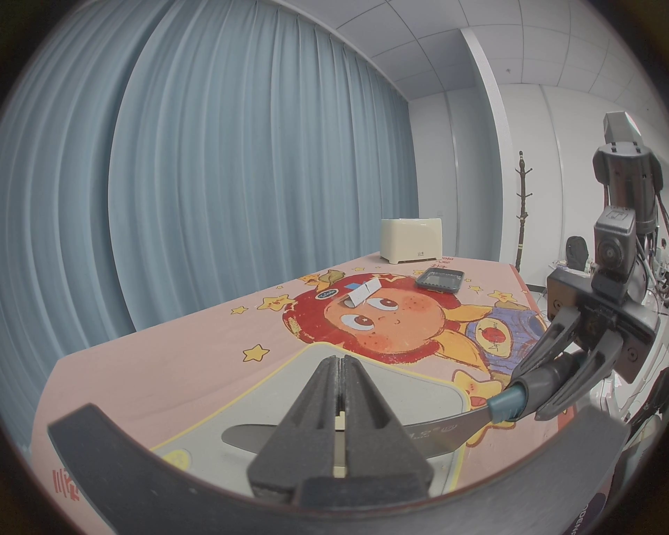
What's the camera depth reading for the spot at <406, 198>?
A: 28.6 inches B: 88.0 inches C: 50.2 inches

B

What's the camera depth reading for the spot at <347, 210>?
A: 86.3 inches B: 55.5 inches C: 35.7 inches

B

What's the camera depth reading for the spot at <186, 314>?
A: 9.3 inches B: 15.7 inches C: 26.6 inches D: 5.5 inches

C

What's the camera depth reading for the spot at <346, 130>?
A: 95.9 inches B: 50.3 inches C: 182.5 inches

B

